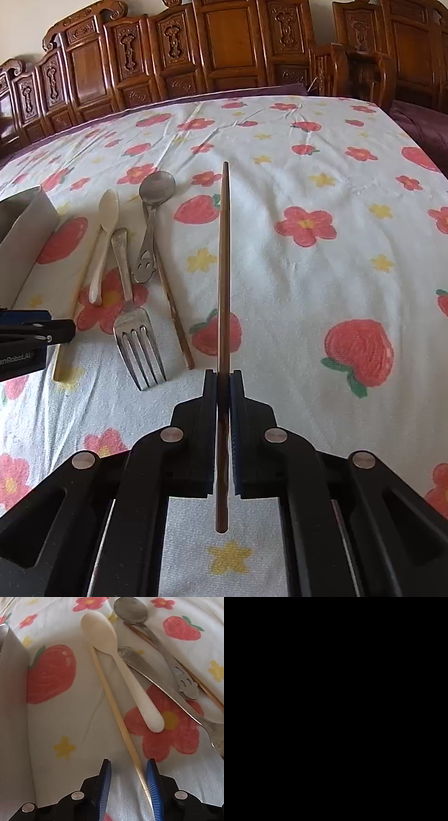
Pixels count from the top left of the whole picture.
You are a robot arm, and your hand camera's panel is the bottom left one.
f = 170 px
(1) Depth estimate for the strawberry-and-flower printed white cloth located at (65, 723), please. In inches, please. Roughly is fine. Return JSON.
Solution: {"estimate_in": 6}
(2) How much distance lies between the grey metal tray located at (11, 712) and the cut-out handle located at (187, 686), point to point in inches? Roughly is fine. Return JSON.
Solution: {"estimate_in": 6}
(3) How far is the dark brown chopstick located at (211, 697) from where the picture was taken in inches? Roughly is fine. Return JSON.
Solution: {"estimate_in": 5}
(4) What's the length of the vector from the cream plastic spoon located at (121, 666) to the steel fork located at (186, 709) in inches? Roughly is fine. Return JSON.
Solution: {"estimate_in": 3}
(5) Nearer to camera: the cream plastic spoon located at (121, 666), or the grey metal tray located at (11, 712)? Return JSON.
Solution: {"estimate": "grey metal tray"}
